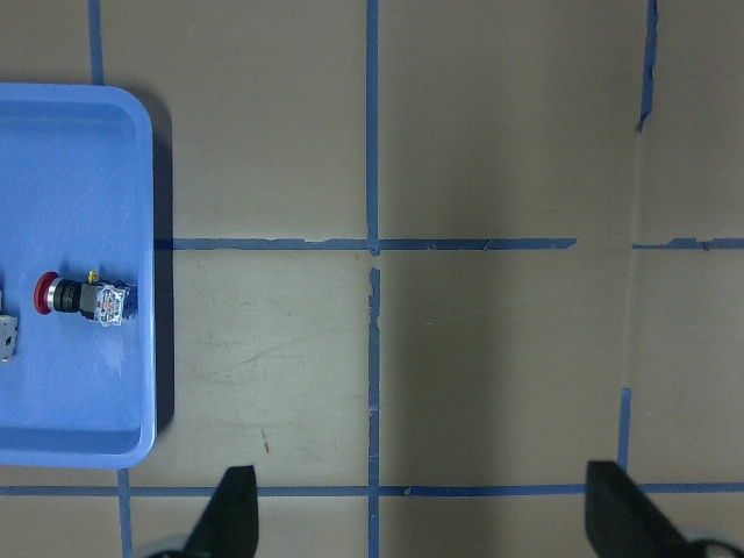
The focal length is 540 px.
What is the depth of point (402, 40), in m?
0.471
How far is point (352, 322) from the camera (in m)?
0.502
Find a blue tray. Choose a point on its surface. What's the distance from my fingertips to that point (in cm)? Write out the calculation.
Where the fingertips would meet: at (416, 474), depth ~ 16.0 cm
Blue tray: at (76, 142), depth ~ 47.6 cm
Forward = object depth - fingertip depth = 47.6 - 16.0 = 31.6 cm
Right of the fingertips ~ -27.7 cm
Down from the fingertips ~ -18.0 cm
Straight-line distance = sqrt(forward**2 + right**2 + down**2) = sqrt(31.6**2 + (-27.7)**2 + (-18.0)**2) = 45.7 cm
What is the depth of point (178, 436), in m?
0.513
